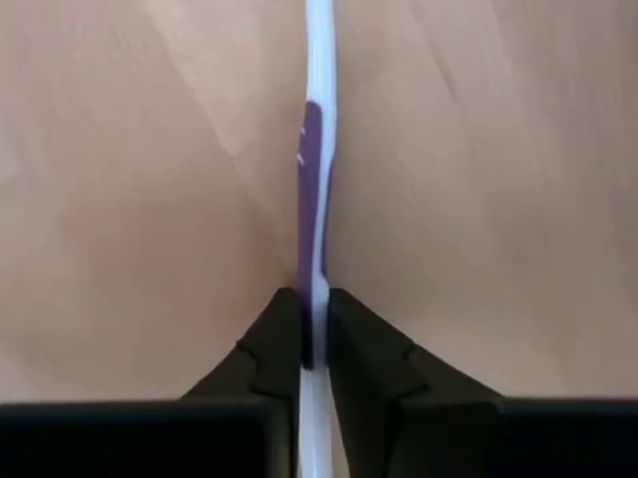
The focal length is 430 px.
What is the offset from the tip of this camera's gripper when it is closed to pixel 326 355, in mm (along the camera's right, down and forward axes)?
(2, 9, -8)

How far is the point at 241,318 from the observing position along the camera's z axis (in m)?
0.103

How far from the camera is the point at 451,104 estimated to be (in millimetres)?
90

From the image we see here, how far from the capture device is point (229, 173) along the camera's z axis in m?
0.094

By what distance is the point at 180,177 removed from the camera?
0.095 meters

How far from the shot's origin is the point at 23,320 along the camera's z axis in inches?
4.11

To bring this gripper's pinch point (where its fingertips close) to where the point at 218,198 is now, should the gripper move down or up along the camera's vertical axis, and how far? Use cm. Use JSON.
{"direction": "up", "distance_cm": 2.7}

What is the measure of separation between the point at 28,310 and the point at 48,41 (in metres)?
0.065

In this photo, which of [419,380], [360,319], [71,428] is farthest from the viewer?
[360,319]

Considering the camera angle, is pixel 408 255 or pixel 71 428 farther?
pixel 408 255

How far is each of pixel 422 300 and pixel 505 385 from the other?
29mm

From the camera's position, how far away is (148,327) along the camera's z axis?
0.341ft

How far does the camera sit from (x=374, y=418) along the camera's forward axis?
0.230 feet

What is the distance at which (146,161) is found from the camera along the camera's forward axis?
0.094 metres

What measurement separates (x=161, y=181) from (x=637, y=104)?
0.098 metres

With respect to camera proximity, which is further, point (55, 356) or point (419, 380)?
point (55, 356)

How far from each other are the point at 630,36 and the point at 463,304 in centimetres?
6.1

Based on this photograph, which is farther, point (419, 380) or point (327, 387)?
point (327, 387)

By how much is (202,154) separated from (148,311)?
0.041 meters

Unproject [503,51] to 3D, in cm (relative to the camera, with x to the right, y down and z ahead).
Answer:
(3.6, -3.7, 8.8)

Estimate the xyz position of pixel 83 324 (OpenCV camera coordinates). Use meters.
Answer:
(-0.060, 0.022, 0.104)

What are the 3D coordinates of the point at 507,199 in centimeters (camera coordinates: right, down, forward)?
(3.9, -0.8, 9.5)

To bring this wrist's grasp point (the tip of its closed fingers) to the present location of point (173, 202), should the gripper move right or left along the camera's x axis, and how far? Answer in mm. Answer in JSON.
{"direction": "left", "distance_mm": 33}

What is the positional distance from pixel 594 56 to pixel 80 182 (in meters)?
0.111

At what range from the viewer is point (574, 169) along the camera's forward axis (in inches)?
3.66

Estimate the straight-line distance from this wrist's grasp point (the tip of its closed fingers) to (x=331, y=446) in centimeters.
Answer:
3.5

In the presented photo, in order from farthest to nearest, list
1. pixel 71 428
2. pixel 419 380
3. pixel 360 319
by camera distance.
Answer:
pixel 360 319 → pixel 419 380 → pixel 71 428
